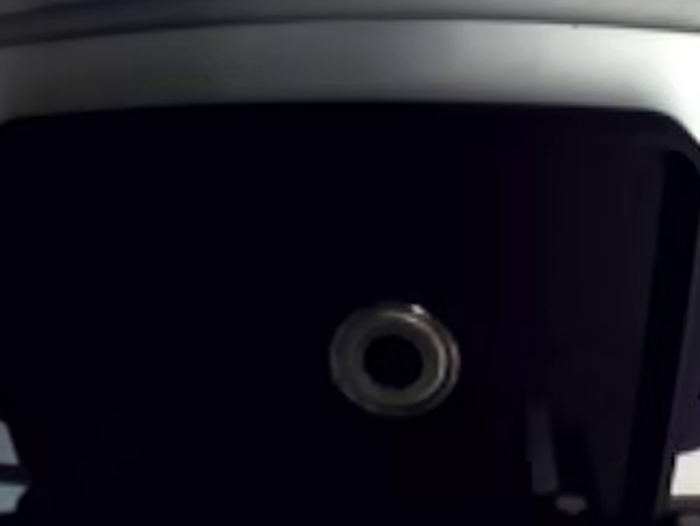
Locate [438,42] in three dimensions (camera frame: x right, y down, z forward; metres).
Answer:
(0.020, -0.054, 0.195)

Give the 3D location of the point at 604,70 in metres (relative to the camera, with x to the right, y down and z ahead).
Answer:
(0.061, -0.048, 0.191)

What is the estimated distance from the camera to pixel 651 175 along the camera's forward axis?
0.192 m

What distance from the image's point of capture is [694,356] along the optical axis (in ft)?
0.652

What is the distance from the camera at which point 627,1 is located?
0.186 meters

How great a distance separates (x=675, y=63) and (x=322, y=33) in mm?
87

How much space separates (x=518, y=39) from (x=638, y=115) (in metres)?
0.034

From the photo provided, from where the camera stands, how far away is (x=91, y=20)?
0.208 meters

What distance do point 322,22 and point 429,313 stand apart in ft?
0.260

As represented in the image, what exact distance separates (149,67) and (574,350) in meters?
0.135

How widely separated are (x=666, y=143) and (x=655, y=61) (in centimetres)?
2.5

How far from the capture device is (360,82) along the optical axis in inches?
7.97

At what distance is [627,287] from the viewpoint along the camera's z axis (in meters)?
0.204

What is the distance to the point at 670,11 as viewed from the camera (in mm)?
185

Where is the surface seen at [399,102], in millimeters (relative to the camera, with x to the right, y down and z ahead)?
(12, -40, 202)

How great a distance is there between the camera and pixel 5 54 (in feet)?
0.700

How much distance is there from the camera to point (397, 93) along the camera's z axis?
0.202m

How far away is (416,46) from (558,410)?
0.343 feet
